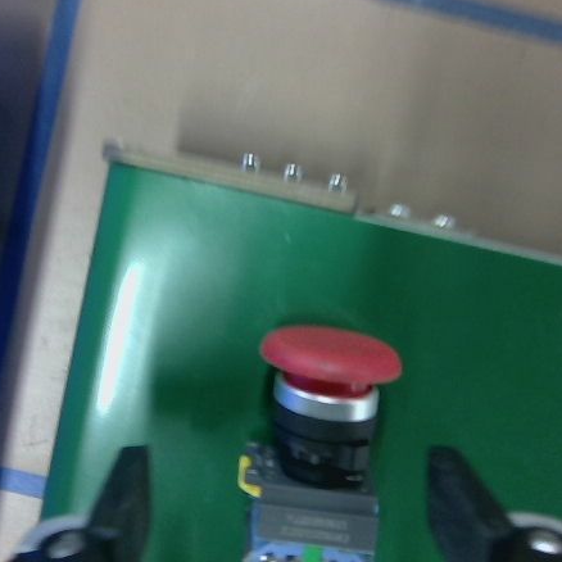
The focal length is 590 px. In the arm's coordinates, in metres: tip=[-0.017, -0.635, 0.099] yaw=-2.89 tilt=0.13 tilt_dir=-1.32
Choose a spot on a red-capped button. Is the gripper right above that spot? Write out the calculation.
Red-capped button: pixel (321, 359)
Spot straight below the gripper: (292, 449)
Offset right in the picture ≈ 0.009 m
Offset up in the picture ≈ 0.028 m
Picture right, in the arm's axes = (cos(yaw), sin(yaw)) = (cos(-2.89), sin(-2.89)) = (-0.969, -0.249)
Picture up, in the arm's axes = (-sin(yaw), cos(yaw)) = (0.249, -0.969)
Move = offset right * picture right + offset up * picture up = 0.009 * (-0.969, -0.249) + 0.028 * (0.249, -0.969) = (-0.002, -0.029) m
New position = tip + move = (-0.017, -0.635) + (-0.002, -0.029) = (-0.019, -0.664) m
Distance to move = sqrt((-0.002)^2 + (-0.029)^2) = 0.029 m
Lined up (within 0.02 m)? 0.029 >= 0.02, so no
